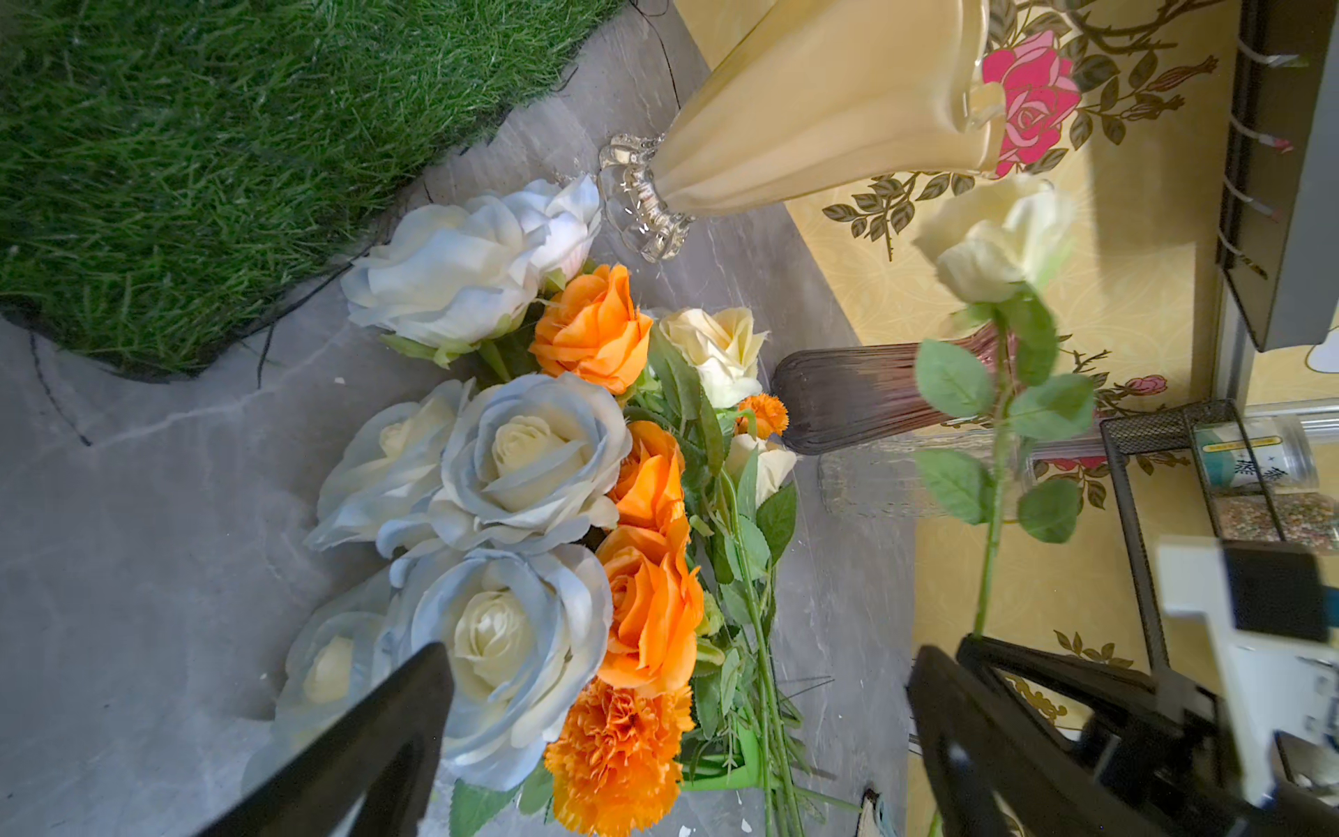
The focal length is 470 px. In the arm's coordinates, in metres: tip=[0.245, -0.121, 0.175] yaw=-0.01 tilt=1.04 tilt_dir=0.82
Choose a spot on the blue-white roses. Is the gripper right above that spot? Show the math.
Blue-white roses: at (507, 463)
Spot straight below the gripper: (448, 609)
Error right in the image ~ 0.014 m
Error up in the image ~ 0.047 m
Image right, in the arm's axes = (cos(yaw), sin(yaw)) = (cos(-0.01), sin(-0.01)) = (1.000, -0.010)
Image up, in the arm's axes = (-sin(yaw), cos(yaw)) = (0.010, 1.000)
Move = error right * image right + error up * image up = 0.014 * (1.000, -0.010) + 0.047 * (0.010, 1.000) = (0.014, 0.047) m
Target = tip + move = (0.245, -0.121) + (0.014, 0.047) = (0.259, -0.074) m
Distance to move = sqrt(0.014**2 + 0.047**2) = 0.049 m
Lined up (within 0.02 m)? 0.049 >= 0.02, so no
